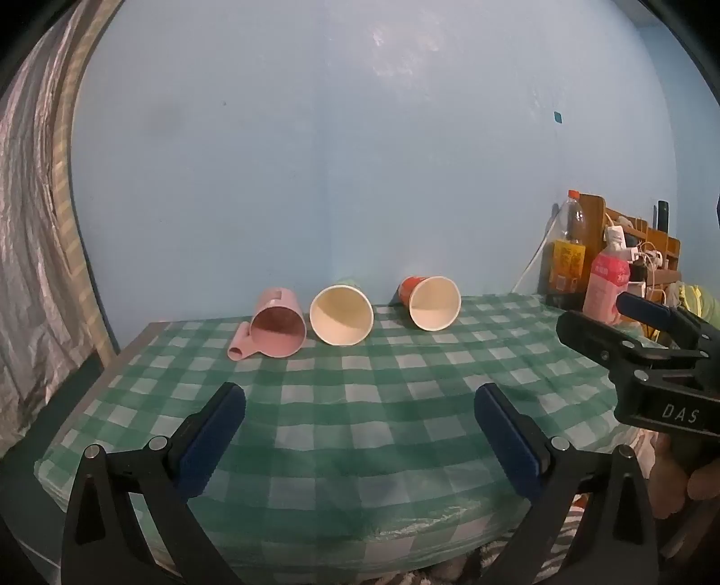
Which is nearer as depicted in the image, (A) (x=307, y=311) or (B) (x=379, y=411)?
(B) (x=379, y=411)

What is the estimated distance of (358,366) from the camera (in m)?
0.335

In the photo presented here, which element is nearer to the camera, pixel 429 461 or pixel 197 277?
pixel 429 461

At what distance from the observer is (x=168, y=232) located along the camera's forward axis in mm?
401

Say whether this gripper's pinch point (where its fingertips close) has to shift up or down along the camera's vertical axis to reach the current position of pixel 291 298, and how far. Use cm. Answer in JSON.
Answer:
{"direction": "up", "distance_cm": 4.2}

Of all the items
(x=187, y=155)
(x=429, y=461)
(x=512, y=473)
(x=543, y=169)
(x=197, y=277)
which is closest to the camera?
(x=512, y=473)

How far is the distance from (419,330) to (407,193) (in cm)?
24.1

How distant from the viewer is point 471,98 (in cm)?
40.5

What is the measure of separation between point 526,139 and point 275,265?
1.964 ft

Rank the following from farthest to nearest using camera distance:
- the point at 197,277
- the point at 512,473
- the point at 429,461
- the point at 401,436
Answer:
the point at 197,277 > the point at 401,436 > the point at 429,461 > the point at 512,473

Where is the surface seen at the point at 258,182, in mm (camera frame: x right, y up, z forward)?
(-167, 201, 408)

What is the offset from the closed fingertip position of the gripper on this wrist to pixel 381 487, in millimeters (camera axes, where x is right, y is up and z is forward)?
(18, -106, 47)

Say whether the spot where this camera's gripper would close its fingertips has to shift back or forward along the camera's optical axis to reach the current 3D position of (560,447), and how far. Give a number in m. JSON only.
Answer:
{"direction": "back", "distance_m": 0.074}

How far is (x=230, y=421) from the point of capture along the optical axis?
0.282 feet

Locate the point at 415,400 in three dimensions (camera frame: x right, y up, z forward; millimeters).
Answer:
(60, -103, 276)

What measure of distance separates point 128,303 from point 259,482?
0.484 m

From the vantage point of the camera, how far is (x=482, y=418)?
9.5 centimetres

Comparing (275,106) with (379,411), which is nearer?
(379,411)

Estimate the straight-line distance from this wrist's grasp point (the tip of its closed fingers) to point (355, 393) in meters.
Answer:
0.169

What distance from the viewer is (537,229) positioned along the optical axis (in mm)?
537

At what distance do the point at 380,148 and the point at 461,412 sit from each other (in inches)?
16.54

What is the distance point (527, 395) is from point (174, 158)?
63.6cm

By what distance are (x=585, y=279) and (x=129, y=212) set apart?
3.239ft

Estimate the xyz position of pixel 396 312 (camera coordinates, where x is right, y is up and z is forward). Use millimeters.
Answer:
(68, -17, 495)

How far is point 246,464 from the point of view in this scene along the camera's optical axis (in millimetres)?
190

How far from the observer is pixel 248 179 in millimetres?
402

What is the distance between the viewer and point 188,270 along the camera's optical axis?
0.433 metres
